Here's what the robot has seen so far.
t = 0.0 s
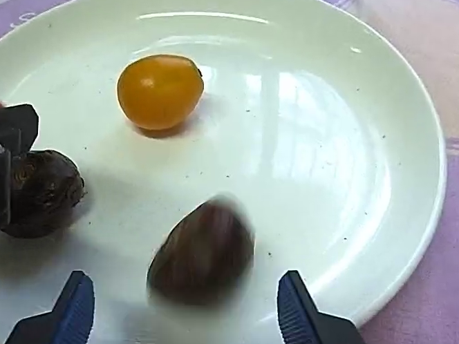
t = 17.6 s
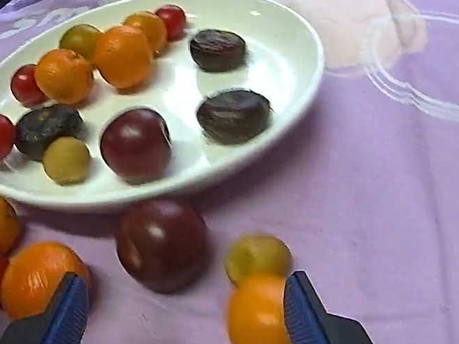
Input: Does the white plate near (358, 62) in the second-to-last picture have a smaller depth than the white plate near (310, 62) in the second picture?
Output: Yes
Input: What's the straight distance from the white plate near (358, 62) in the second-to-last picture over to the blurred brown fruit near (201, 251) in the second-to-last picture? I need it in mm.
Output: Approx. 153 millimetres
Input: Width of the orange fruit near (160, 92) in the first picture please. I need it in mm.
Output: Approx. 42 millimetres
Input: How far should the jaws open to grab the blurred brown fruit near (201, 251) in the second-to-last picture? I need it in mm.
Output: Approx. 29 millimetres
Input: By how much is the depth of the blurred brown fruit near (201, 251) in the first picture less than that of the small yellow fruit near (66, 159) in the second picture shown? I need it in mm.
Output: 100 millimetres
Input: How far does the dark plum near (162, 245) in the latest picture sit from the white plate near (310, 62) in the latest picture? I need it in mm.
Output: Approx. 158 millimetres
